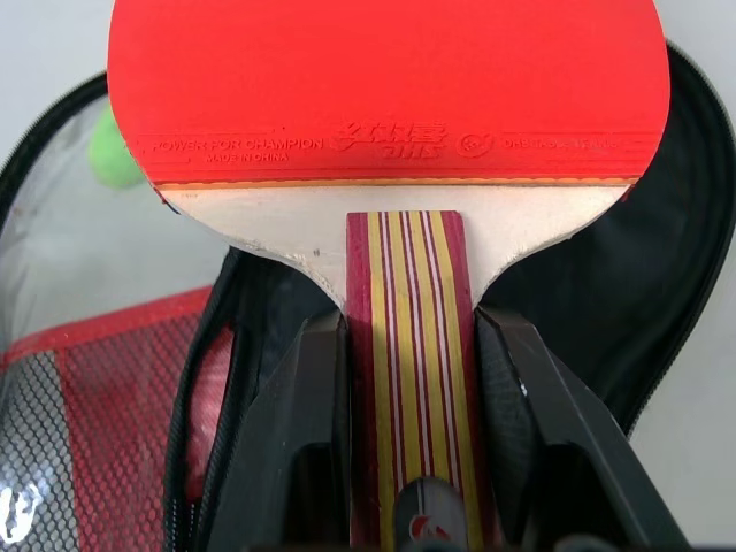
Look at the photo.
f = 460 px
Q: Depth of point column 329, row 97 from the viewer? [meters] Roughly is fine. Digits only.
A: 0.11
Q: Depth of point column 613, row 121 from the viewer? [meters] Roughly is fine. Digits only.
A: 0.11
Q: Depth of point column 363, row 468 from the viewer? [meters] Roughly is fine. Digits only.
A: 0.07
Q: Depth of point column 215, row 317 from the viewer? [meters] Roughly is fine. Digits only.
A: 0.18
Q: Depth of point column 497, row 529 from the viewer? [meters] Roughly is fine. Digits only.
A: 0.07
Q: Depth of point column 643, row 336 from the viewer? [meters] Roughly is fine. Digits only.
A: 0.14
